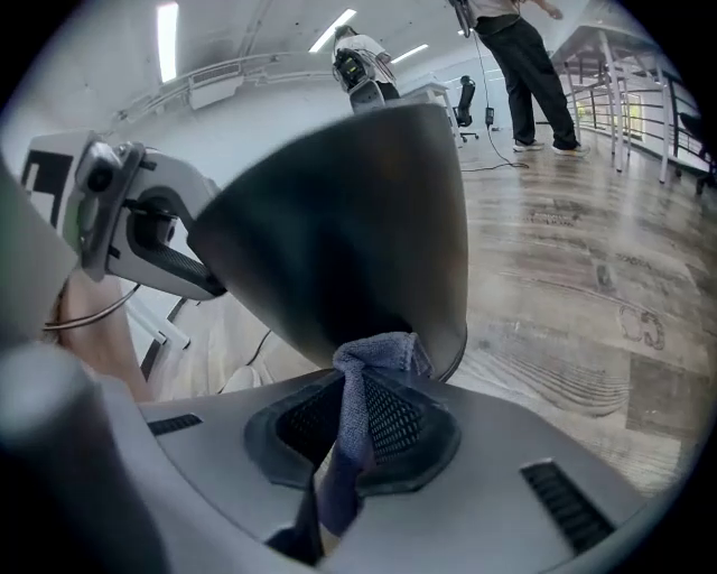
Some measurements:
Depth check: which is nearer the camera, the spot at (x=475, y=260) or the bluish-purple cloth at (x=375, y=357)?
the bluish-purple cloth at (x=375, y=357)
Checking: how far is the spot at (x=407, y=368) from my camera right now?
about 3.9 inches
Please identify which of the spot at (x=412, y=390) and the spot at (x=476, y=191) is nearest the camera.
the spot at (x=412, y=390)
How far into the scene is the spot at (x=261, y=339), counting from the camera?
about 15.9 inches
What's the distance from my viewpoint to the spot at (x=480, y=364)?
about 6.7 inches
